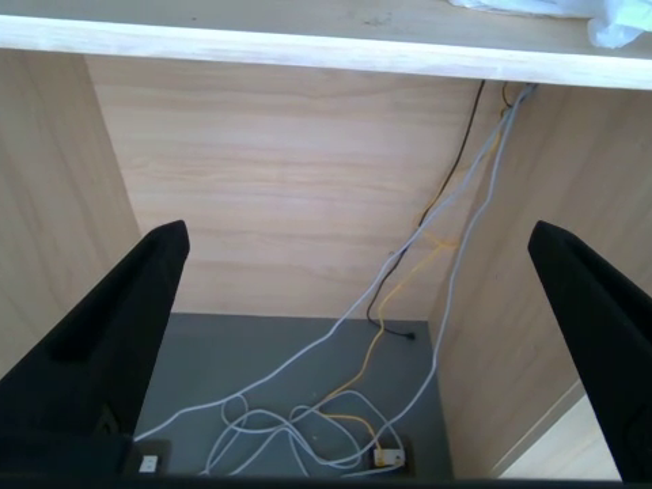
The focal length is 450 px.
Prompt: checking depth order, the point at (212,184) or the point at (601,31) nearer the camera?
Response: Going with the point at (601,31).

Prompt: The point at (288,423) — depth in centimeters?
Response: The camera is 105.0 cm from the point at (288,423).

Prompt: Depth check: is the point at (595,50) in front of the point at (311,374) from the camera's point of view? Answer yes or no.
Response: Yes

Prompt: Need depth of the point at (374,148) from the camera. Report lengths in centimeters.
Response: Estimated at 87.0 cm.

